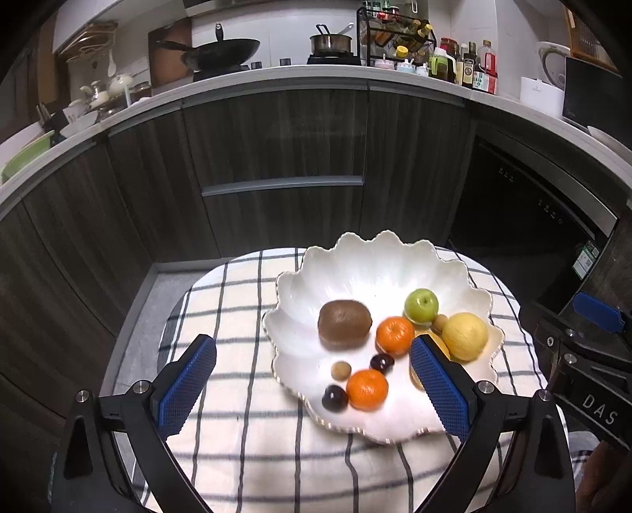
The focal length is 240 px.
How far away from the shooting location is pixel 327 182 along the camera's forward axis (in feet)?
2.63

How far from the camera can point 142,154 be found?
650 millimetres

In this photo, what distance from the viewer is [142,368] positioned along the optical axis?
0.72m

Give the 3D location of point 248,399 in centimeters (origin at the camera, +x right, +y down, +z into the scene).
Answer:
(-7.6, 15.4, 24.7)

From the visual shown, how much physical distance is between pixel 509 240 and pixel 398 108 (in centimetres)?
53.5

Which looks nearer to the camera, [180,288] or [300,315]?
[300,315]

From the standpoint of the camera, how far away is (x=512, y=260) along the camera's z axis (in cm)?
54.7

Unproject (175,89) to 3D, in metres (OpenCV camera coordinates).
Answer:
(-0.424, -0.550, 0.503)

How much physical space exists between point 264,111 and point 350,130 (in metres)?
0.28

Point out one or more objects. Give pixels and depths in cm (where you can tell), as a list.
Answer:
- checked cloth (245, 441): 20.9 cm
- yellow lemon (464, 336): 22.7 cm
- wok (227, 49)
- green apple (422, 306): 28.1 cm
- white scalloped bowl (355, 268): 35.4 cm
- brown kiwi (345, 324): 25.7 cm

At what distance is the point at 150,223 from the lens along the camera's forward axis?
858 mm

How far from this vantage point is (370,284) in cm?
35.6

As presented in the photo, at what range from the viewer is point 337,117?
645 mm

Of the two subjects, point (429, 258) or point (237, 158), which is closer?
point (429, 258)

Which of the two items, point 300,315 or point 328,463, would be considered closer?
point 328,463

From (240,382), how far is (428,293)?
261 millimetres

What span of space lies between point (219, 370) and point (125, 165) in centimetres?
88.4

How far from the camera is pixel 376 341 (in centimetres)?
27.8
